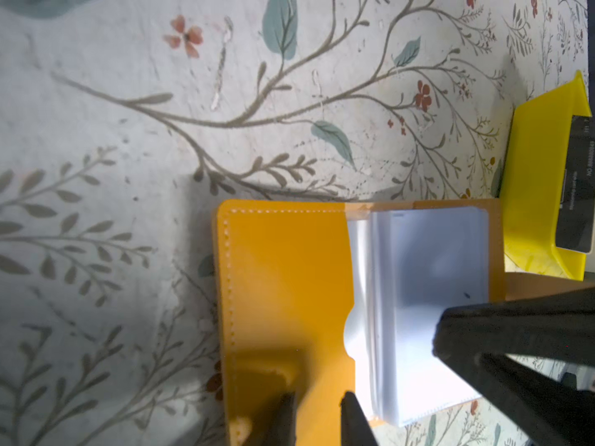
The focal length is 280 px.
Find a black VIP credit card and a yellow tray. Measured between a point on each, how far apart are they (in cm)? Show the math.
Black VIP credit card: pixel (578, 208), depth: about 20.0 cm
Yellow tray: pixel (542, 117), depth: about 20.8 cm
Offset across the image: about 6.8 cm
Depth offset = 20.8 - 20.0 = 0.8 cm
Straight-line distance = sqrt(offset across the image^2 + depth offset^2) = sqrt(6.8^2 + 0.8^2) = 6.8 cm
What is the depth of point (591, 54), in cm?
40.4
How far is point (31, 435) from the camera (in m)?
0.067
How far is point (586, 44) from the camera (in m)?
0.367
